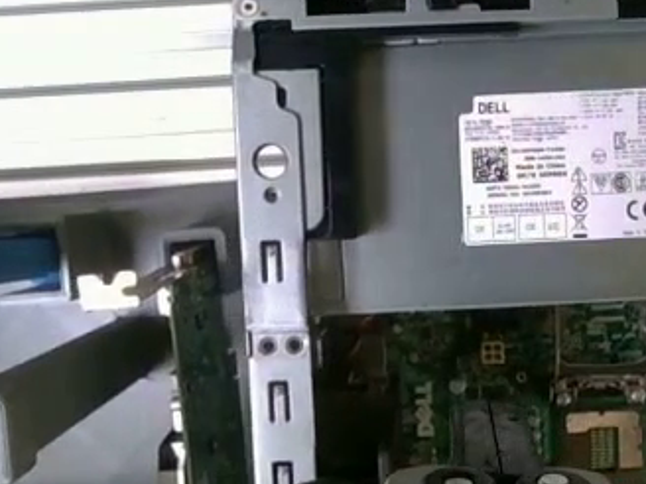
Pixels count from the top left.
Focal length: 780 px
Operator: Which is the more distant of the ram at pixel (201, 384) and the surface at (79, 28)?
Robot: the surface at (79, 28)
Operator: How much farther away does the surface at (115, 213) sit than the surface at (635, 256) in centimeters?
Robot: approximately 17.8 centimeters
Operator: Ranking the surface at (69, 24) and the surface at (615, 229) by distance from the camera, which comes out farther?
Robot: the surface at (69, 24)
